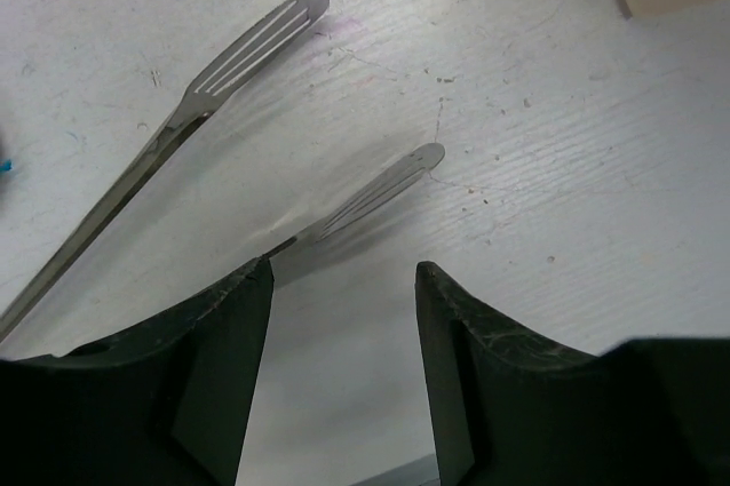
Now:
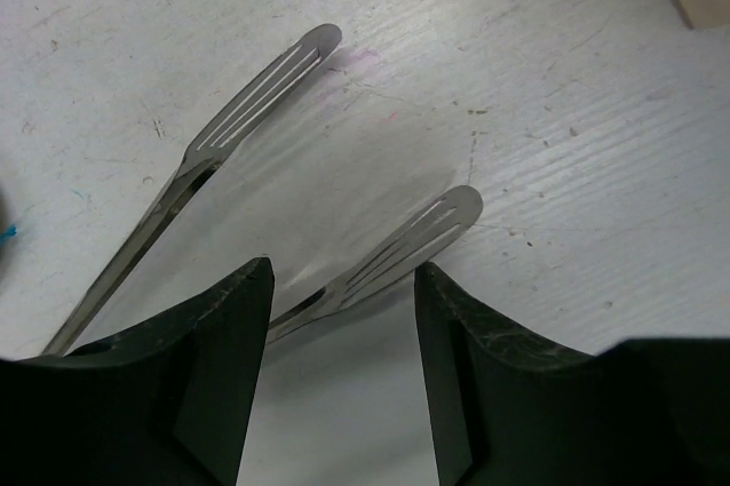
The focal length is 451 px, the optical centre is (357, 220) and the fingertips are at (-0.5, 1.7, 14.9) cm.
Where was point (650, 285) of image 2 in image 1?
[587, 243]
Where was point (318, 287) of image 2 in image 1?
[297, 232]
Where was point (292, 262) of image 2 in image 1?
[274, 209]
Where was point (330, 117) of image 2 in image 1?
[314, 77]
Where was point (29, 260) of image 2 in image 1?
[20, 197]
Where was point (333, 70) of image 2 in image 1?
[319, 34]
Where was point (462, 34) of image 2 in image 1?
[435, 11]
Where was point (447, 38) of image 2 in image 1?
[422, 13]
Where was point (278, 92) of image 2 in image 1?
[269, 48]
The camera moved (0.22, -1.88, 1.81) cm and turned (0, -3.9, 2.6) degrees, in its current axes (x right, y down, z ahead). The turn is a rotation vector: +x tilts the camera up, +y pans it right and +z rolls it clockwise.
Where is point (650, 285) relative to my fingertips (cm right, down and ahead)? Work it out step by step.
Match in image 1: (587, 243)
Lens distortion: small
Without the rotation = (587, 243) rotated by (0, 3.9, -2.6) degrees = (628, 232)
Shift in y = 232 - 285 = -53 px
Pixels from centre = 232 - 220 = 12 px
Depth = (focal length × move down - pixels from centre × move ahead) / shift = (451 × (-1.88) - 12 × 1.81) / (-53) = (-847.88 - 21.72) / (-53) = -869.6 / (-53) = 16.4 cm
Right of the camera = (x - centre x) × depth / focal length = (650 - 357) × 16.4 / 451 = 10.7 cm
Down from the camera = (y - centre y) × depth / focal length = (285 - 220) × 16.4 / 451 = 2.4 cm
From the fingertips = (right, down, depth) - fingertips = (10.7, 2.4, 16.4) - (-0.5, 1.7, 14.9) = (11.2, 0.7, 1.5) cm
Between the fingers? no
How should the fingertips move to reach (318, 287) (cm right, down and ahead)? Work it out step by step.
Match in image 1: (297, 232)
Lens distortion: small
Without the rotation = (297, 232) rotated by (0, 3.9, -2.6) degrees = (329, 234)
Shift in y = 234 - 287 = -53 px
Pixels from centre = 234 - 220 = 14 px
Depth = (focal length × move down - pixels from centre × move ahead) / shift = (451 × (-1.88) - 14 × 1.81) / (-53) = (-847.88 - 25.34) / (-53) = -873.22 / (-53) = 16.5 cm
Right of the camera = (x - centre x) × depth / focal length = (318 - 357) × 16.5 / 451 = -1.4 cm
Down from the camera = (y - centre y) × depth / focal length = (287 - 220) × 16.5 / 451 = 2.5 cm
From the fingertips = (right, down, depth) - fingertips = (-1.4, 2.5, 16.5) - (-0.5, 1.7, 14.9) = (-0.9, 0.8, 1.6) cm
Between the fingers? maybe
